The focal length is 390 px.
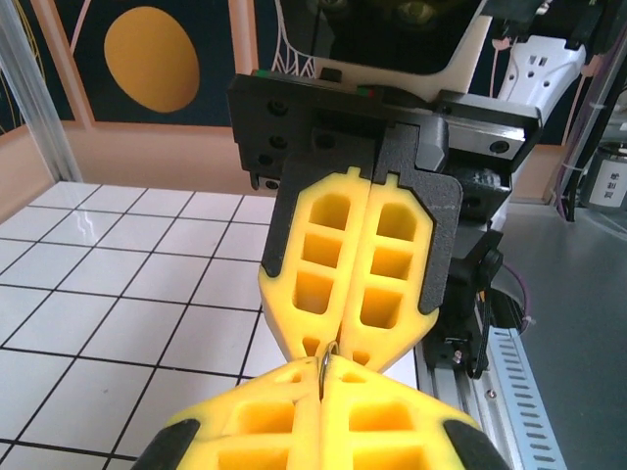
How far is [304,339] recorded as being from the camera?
105 millimetres

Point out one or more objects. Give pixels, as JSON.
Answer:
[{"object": "keyring", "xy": [324, 363]}]

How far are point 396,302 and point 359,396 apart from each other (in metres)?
0.043

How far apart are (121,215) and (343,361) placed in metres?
0.708

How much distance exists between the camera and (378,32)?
99mm

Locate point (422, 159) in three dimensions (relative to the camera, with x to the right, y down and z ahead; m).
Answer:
(0.033, -0.023, 0.116)

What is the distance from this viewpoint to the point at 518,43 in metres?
0.390

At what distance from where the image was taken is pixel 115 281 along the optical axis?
0.561m

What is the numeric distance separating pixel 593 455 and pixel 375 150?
1.399ft

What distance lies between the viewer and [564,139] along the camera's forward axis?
67.7 cm

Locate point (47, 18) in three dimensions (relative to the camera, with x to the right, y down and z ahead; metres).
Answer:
(-0.466, -0.387, 0.678)

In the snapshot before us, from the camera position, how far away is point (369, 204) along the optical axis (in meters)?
0.113

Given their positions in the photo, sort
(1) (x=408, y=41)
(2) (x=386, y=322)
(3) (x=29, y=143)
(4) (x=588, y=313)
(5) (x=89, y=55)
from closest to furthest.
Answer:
1. (1) (x=408, y=41)
2. (2) (x=386, y=322)
3. (4) (x=588, y=313)
4. (5) (x=89, y=55)
5. (3) (x=29, y=143)

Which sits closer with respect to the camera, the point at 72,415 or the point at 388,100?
the point at 388,100

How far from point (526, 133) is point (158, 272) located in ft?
1.794

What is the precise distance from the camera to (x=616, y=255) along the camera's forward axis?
61.5 centimetres

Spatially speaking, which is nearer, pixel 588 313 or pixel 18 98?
pixel 588 313

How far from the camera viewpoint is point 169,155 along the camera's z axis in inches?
31.65
